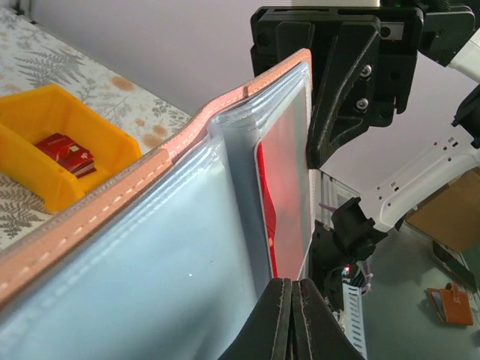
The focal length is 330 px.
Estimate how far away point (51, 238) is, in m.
0.047
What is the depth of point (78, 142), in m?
0.489
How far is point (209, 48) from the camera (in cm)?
71.4
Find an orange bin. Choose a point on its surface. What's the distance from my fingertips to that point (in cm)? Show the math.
Where the fingertips would meet: pixel (292, 296), depth ≈ 9.5 cm
Orange bin: pixel (23, 116), depth ≈ 42.2 cm
Forward = object depth - fingertip depth = 42.2 - 9.5 = 32.7 cm
Right of the fingertips ≈ -34.7 cm
Down from the fingertips ≈ -11.7 cm
Distance = √(forward² + right² + down²) = √(32.7² + (-34.7)² + (-11.7)²) = 49.1 cm
